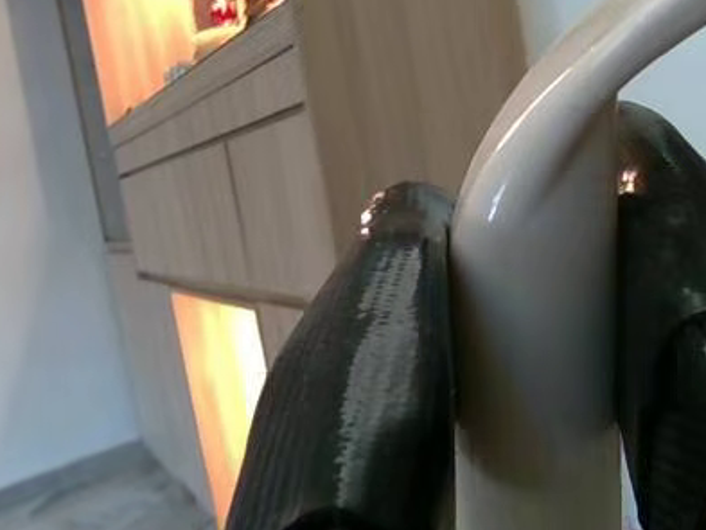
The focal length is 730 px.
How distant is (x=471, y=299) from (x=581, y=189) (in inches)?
0.64

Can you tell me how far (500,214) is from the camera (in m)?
0.071

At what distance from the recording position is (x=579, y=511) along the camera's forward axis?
86mm

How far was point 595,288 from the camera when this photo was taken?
73 millimetres

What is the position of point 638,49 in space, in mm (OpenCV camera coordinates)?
(27, -21, 66)

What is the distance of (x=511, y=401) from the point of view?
0.265ft

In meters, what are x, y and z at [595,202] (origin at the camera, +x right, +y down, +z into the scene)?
(0.024, -0.006, 0.071)

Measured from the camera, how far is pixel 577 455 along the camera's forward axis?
0.270 feet

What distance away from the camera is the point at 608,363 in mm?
77

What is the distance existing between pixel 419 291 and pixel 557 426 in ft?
0.084

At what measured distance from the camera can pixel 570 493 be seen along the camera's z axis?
0.085m

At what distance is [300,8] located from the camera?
1.018 meters

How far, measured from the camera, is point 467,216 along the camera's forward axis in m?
0.074

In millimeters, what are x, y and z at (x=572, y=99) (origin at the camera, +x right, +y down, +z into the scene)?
(21, -16, 67)

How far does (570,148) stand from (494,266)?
1.4cm

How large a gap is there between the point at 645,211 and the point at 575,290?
11mm
